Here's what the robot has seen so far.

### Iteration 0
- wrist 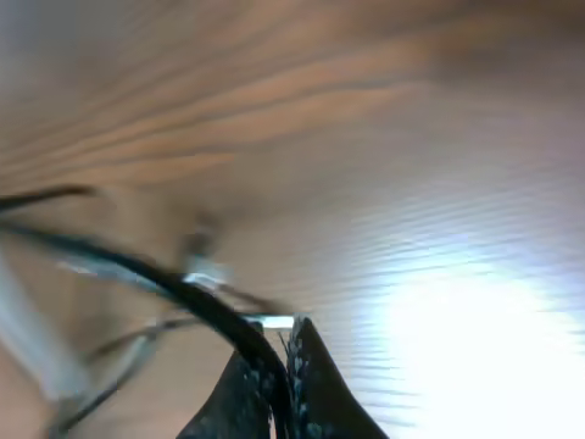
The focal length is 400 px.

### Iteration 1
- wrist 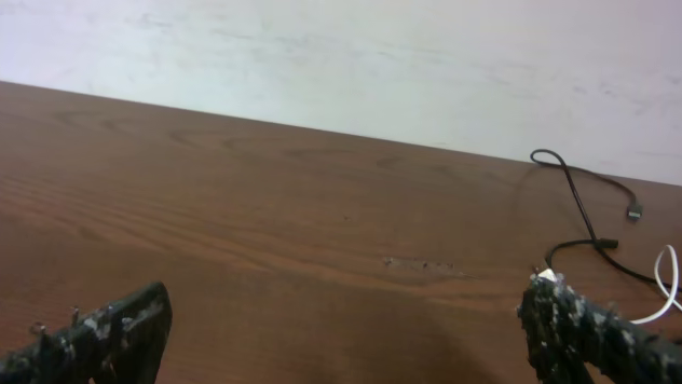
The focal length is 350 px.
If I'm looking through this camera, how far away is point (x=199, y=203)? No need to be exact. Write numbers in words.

Forty centimetres

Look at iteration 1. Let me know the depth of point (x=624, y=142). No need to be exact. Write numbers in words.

Fifty-six centimetres

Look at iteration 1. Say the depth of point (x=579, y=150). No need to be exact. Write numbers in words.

Fifty-seven centimetres

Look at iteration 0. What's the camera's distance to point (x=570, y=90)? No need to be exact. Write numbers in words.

Fifteen centimetres

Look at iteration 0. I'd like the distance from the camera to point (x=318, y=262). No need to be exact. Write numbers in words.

Twenty-two centimetres

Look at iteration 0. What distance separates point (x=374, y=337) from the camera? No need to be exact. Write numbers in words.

Twenty-one centimetres

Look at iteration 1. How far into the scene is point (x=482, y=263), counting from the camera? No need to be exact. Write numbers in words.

Thirty-six centimetres

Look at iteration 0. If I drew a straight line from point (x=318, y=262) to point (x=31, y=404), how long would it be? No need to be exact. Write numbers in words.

Forty-two centimetres

